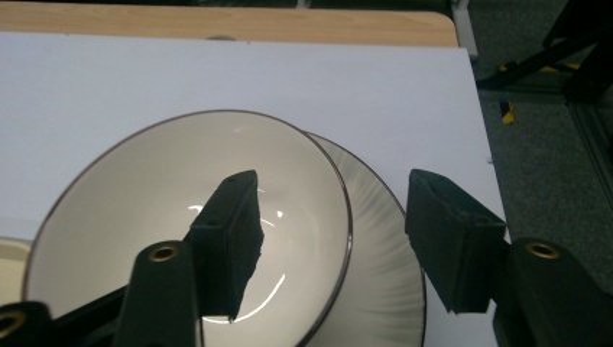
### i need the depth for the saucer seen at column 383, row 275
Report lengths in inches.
roughly 5.8 inches

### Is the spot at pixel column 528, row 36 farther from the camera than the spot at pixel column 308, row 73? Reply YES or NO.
YES

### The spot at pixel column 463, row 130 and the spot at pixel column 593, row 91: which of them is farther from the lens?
the spot at pixel column 593, row 91

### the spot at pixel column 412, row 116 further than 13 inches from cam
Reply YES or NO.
NO

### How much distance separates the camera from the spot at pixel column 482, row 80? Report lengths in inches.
roughly 44.5 inches

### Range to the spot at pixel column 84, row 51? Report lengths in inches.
roughly 12.3 inches

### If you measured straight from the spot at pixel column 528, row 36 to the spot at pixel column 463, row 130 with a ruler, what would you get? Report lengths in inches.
roughly 57.5 inches

